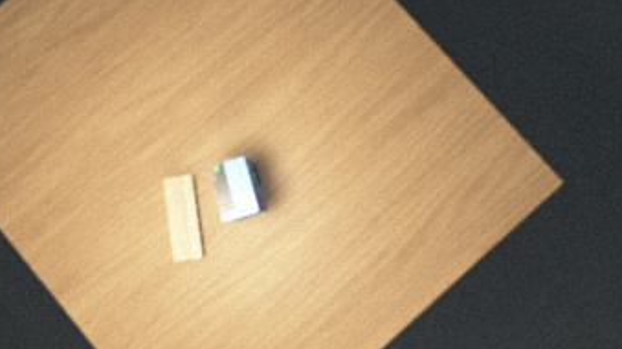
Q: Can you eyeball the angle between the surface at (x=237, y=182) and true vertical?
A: 89 degrees
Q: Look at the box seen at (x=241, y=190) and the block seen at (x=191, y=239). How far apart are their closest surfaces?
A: 4.9 centimeters
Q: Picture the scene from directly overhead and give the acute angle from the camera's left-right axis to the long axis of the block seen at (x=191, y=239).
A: 81 degrees
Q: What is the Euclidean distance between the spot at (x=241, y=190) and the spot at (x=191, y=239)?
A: 15.5 centimeters
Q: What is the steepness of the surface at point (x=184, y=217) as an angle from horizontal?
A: 0 degrees
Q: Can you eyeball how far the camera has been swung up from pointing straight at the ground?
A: 5 degrees
